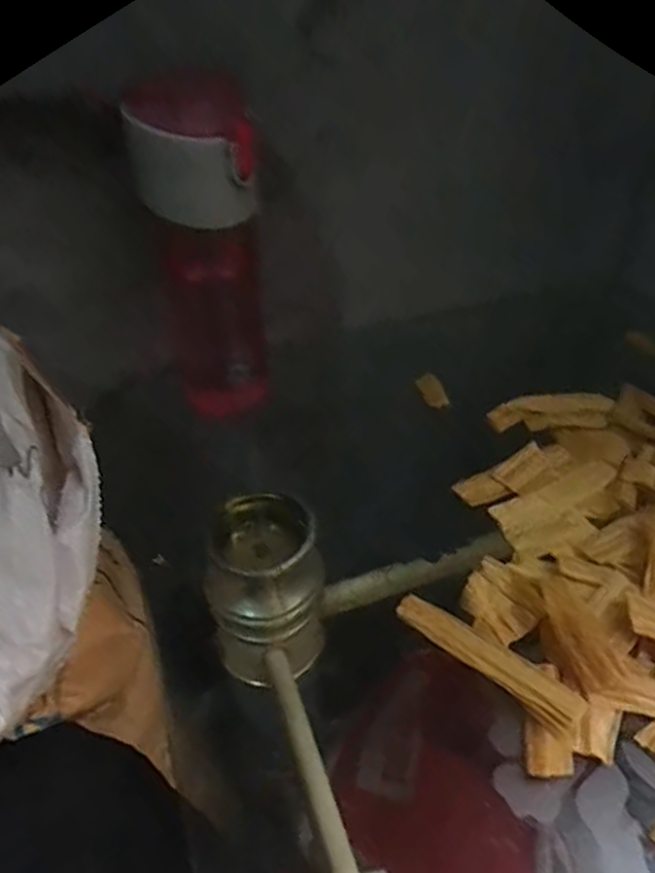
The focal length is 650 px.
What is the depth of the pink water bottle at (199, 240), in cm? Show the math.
Opposite edges: (173, 74), (252, 408)
Actual size ≈ 23.6 cm
Size in pixels = √((252 - 173)² + (408 - 74)²) = 343 px
Depth = focal length · actual size / size in pixels = 650 · 23.6 / 343 = 44.7 cm
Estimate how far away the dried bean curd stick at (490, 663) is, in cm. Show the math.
Opposite edges: (401, 602), (580, 724)
Actual size ≈ 11.2 cm
Size in pixels = √((580 - 401)² + (724 - 602)²) = 217 px
Depth = focal length · actual size / size in pixels = 650 · 11.2 / 217 = 33.5 cm
